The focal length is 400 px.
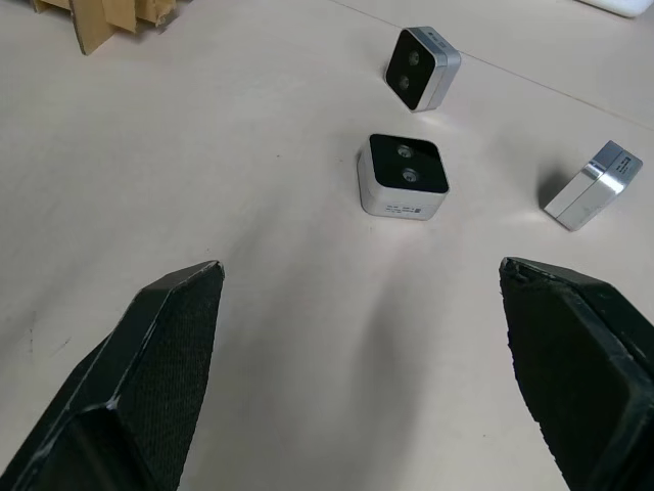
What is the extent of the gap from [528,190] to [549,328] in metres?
0.203

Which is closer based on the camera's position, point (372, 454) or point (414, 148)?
point (372, 454)

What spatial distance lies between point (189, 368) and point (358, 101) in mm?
231

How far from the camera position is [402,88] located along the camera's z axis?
0.276 m

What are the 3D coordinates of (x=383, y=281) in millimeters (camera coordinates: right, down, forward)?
(29, 17, 191)

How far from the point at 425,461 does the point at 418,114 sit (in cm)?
21.5

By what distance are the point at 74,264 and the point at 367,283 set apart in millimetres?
125

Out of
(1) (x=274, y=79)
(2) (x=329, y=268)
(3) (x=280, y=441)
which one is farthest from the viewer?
(1) (x=274, y=79)

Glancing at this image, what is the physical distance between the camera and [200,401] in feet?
0.272

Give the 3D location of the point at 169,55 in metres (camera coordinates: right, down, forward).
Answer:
(-0.095, -0.118, 0.250)

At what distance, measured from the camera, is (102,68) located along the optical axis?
231mm

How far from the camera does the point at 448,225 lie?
0.222 meters

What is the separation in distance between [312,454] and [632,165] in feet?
0.750

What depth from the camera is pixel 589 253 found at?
0.231 m

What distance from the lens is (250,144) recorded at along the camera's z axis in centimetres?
22.4

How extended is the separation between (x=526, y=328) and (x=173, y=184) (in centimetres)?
16.8

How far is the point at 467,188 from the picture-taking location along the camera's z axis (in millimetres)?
242

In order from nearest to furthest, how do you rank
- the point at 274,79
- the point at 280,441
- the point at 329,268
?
the point at 280,441
the point at 329,268
the point at 274,79

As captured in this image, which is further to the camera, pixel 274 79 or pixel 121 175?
pixel 274 79

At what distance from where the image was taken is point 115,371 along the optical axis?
0.059 metres

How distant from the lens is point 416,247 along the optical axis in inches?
8.18

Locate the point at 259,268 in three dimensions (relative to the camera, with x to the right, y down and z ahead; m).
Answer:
(-0.028, 0.011, 0.180)
